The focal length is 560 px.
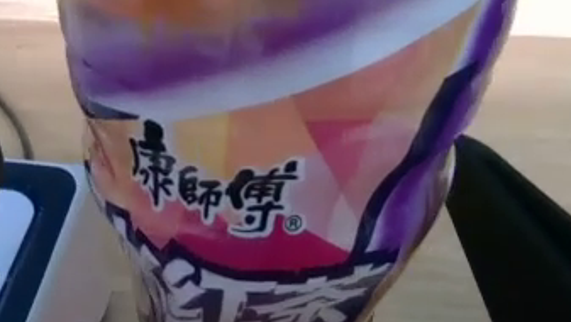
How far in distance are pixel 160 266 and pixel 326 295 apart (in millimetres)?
24

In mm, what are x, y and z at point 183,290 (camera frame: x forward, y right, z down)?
(79, -15, 19)

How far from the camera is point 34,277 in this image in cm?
15.5

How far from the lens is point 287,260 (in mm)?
74

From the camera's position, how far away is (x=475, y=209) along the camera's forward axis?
11.5 centimetres

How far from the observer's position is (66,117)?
1.183ft

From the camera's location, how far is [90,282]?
0.193 m

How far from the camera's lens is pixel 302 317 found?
86mm

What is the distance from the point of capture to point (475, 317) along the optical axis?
0.845 feet

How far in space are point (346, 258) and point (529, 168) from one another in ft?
1.020

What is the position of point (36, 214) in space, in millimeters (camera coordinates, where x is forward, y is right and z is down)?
(173, -82, 18)

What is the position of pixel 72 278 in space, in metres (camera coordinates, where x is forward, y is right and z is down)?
(0.170, -0.069, 0.038)

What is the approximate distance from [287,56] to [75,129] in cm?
32.7

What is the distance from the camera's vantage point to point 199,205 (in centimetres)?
6.7

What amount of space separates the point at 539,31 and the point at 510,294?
0.420m

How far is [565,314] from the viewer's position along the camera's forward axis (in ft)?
0.302
